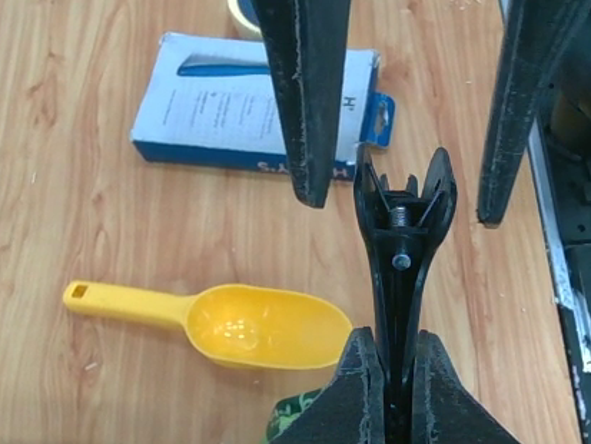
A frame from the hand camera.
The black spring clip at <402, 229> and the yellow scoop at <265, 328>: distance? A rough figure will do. Around 33 cm.
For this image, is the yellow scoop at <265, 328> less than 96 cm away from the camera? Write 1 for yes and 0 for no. 1
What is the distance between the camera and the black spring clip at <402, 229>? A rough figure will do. Its depth is about 14 cm.
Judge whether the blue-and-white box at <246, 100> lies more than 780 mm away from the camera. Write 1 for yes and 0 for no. 0
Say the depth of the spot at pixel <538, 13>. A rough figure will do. The spot at pixel <538, 13> sits about 11 cm away.
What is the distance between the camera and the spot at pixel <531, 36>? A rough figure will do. That's 11 cm.
